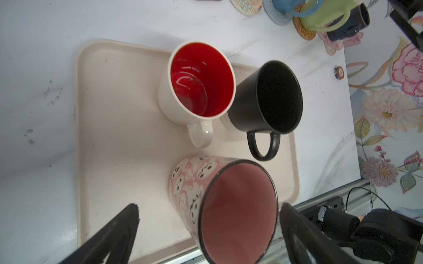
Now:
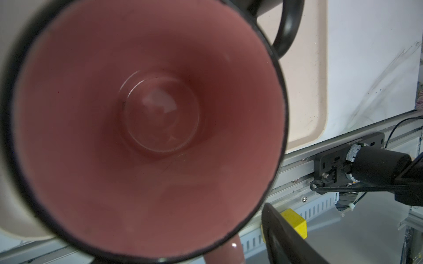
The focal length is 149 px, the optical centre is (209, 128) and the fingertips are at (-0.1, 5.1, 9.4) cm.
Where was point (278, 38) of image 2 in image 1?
[269, 152]
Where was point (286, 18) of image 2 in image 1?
[273, 142]
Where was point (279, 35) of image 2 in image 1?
[270, 150]
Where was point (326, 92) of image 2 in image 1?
[297, 168]
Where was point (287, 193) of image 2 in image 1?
[277, 248]
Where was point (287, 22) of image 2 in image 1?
[273, 143]
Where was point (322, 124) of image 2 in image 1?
[297, 191]
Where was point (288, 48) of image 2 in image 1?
[275, 155]
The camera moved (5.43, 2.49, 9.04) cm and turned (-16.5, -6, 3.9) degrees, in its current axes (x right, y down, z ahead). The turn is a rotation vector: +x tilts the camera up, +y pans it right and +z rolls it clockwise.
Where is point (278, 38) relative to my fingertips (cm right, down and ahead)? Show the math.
Match in image 1: (269, 152)
Lens distortion: small, but non-square pixels can throw off triangulation
Estimated depth: about 10.2 cm
Right of the camera: about 4.8 cm
Down from the camera: about -5.8 cm
Offset = (right, down, depth) - fingertips = (4.8, -5.8, 10.2) - (-0.1, 5.1, 9.4) = (4.9, -10.9, 0.8) cm
Between the fingers? no
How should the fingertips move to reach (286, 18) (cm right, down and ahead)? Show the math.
Match in image 1: (273, 142)
Lens distortion: small, but non-square pixels can throw off triangulation
Estimated depth: about 9.5 cm
Right of the camera: about 4.9 cm
Down from the camera: about -6.6 cm
Offset = (right, down, depth) - fingertips = (4.9, -6.6, 9.5) - (-0.1, 5.1, 9.4) = (5.0, -11.7, 0.1) cm
Between the fingers? no
